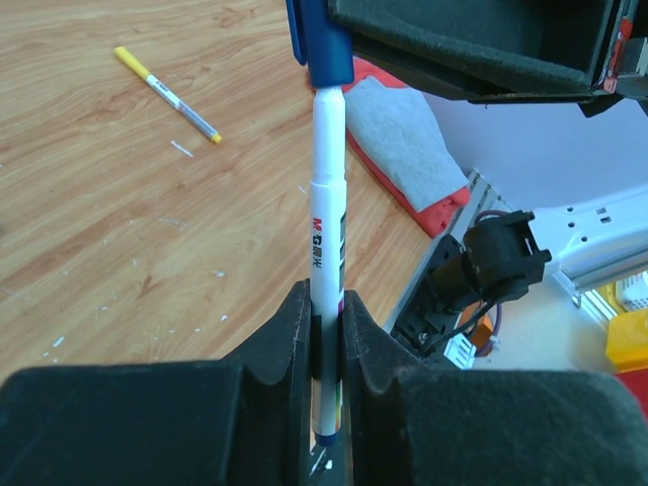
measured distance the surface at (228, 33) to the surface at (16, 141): 31.5 centimeters
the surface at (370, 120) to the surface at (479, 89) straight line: 43.9 centimeters
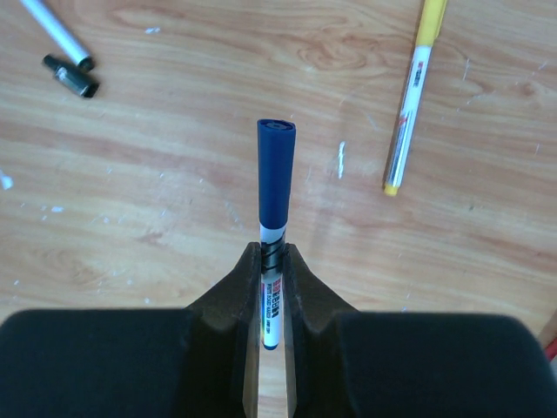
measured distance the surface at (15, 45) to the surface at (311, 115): 20.6 centimeters
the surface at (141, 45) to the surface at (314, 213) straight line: 16.9 centimeters
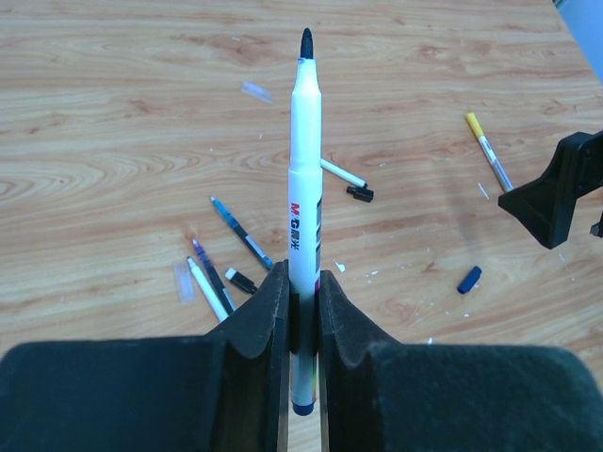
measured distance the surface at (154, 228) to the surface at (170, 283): 6.3 centimeters
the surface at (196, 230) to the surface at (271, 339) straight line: 34.2 centimeters
